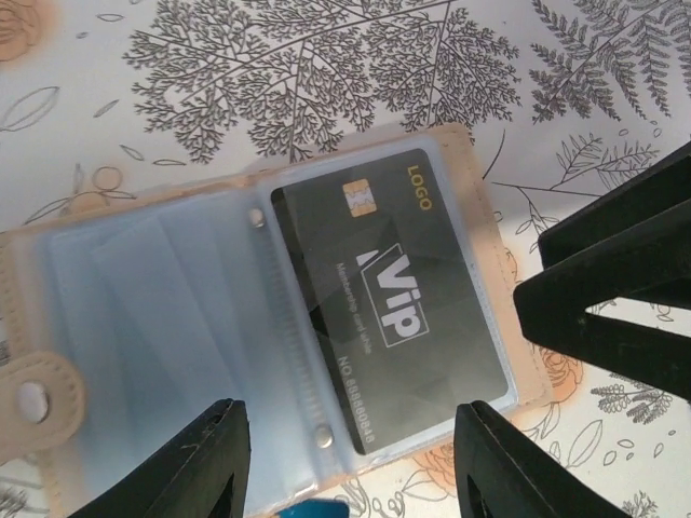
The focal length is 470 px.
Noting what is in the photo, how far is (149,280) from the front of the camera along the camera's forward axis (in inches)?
5.39

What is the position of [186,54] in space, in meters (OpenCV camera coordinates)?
(-0.054, -0.070, 0.158)

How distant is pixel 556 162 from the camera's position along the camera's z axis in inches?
7.17

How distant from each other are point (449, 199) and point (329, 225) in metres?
0.041

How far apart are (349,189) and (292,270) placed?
3.1 cm

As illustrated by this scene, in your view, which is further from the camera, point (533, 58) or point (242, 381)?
point (533, 58)

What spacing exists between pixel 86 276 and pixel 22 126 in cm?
5.3

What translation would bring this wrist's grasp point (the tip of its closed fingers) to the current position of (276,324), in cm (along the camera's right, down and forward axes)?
(-2.3, -1.4, 4.7)

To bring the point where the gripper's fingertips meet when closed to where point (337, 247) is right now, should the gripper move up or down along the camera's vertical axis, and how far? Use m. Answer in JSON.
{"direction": "up", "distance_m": 0.038}

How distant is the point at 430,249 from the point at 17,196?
0.129 m

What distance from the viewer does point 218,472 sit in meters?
0.077

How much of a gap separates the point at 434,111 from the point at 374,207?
0.052m

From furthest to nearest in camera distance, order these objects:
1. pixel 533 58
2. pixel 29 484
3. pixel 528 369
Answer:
pixel 533 58 → pixel 528 369 → pixel 29 484

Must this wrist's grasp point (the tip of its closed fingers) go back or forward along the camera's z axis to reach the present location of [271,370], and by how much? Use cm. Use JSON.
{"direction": "forward", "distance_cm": 4.6}

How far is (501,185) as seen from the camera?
17.6 cm

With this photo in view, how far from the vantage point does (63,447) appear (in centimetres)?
13.5

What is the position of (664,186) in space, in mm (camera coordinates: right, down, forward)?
(77, -18, 112)

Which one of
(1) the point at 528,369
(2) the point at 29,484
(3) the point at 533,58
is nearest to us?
(2) the point at 29,484

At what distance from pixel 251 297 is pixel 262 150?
0.052 metres

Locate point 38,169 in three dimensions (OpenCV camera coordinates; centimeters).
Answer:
(-9.6, -2.8, 14.4)

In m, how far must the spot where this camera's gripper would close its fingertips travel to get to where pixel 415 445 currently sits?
0.058

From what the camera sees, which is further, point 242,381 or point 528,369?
point 528,369

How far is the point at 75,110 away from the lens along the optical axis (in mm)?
149

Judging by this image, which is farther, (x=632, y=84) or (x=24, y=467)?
(x=632, y=84)

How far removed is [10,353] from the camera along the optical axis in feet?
0.447

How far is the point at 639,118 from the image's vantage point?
0.634 feet

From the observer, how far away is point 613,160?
0.188 m
